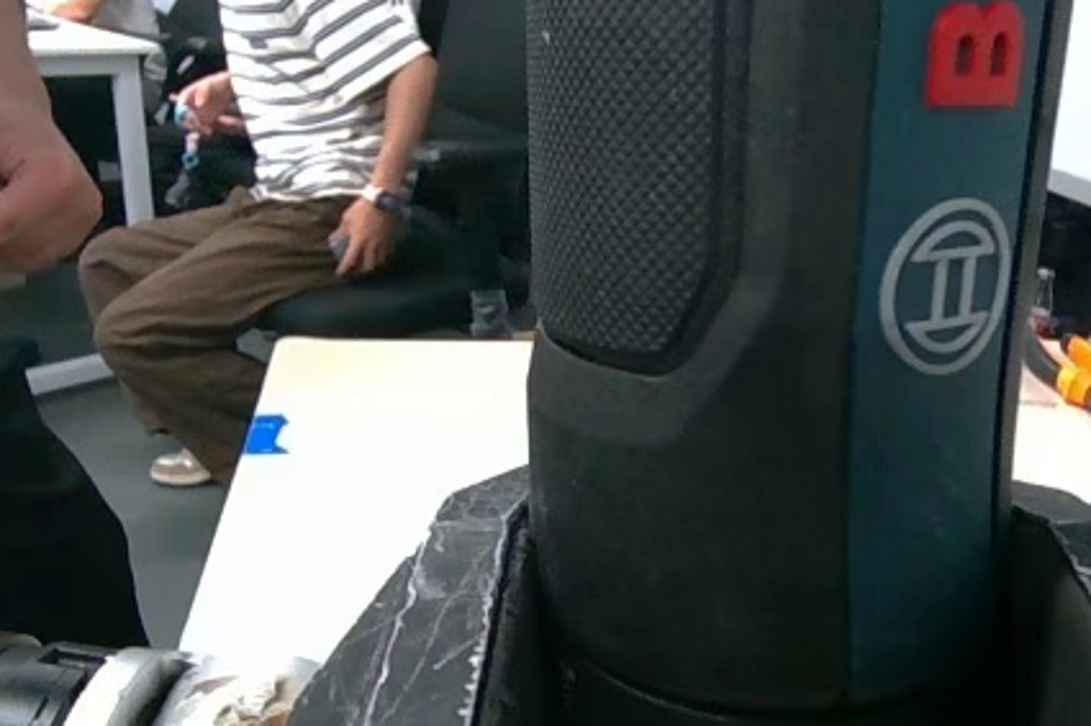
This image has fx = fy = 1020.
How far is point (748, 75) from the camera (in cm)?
5.8
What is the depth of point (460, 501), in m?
0.083
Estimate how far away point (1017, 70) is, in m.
0.061
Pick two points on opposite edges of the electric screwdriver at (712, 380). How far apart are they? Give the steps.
True size ≈ 3.3 cm
Edge pixels: (530, 380), (1015, 380)
Apparent size = 1015 − 530 = 485 px
